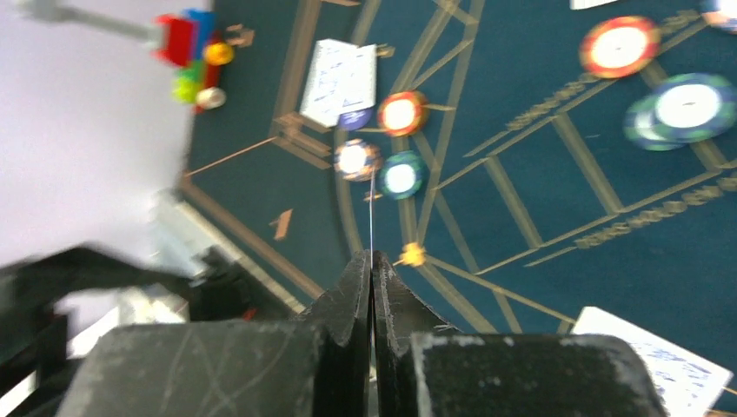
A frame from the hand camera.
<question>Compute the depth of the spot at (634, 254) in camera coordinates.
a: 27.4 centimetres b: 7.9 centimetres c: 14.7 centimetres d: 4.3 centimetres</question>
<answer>a</answer>
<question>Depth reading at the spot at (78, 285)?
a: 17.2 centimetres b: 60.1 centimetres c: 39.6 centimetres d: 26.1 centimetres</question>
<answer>d</answer>
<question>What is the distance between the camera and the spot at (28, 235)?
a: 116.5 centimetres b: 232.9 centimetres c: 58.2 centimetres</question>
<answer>c</answer>
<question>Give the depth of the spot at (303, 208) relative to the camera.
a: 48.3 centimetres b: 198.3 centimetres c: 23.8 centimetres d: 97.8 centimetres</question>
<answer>a</answer>
